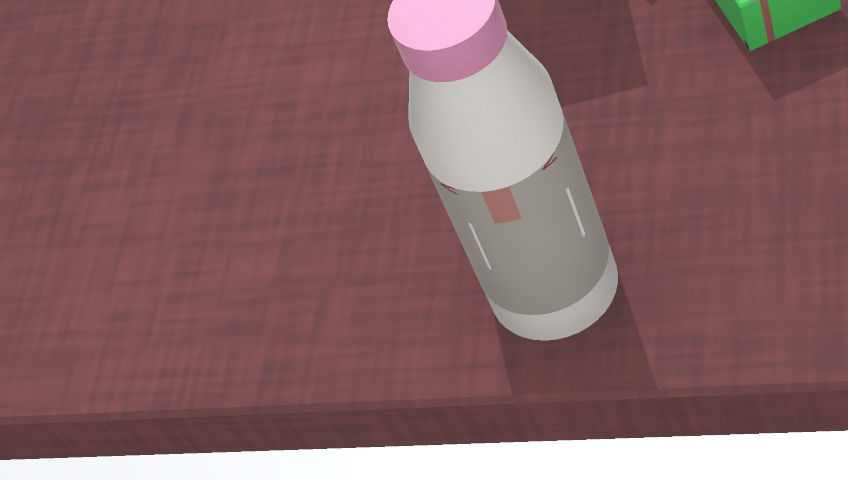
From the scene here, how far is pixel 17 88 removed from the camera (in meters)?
0.710

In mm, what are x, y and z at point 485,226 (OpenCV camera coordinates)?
(18, -4, 521)

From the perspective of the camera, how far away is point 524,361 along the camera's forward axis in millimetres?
565

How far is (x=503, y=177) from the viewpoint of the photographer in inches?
19.75

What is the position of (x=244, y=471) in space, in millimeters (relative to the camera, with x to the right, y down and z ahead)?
(-155, 200, 1544)

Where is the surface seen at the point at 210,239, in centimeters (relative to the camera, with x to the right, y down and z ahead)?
(-7.6, 0.0, 63.4)

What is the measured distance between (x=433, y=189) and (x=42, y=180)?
15.9 centimetres

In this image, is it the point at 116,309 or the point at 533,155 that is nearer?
the point at 533,155

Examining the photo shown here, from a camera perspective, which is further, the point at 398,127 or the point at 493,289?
the point at 398,127

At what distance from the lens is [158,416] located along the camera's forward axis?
596 mm

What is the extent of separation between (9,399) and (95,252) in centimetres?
6.3

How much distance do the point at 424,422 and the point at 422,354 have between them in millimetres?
22

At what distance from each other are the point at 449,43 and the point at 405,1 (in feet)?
0.073

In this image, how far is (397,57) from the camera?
25.98 inches

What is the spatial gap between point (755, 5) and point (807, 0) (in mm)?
20

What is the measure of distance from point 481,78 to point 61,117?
263mm

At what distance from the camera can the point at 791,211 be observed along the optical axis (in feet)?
1.868

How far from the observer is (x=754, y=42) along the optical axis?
610mm

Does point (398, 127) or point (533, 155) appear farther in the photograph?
point (398, 127)

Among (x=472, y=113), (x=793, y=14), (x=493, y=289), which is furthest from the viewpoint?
(x=793, y=14)

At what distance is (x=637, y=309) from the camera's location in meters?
0.564

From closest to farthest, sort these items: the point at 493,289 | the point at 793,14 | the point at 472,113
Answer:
1. the point at 472,113
2. the point at 493,289
3. the point at 793,14

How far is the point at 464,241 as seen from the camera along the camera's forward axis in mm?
539
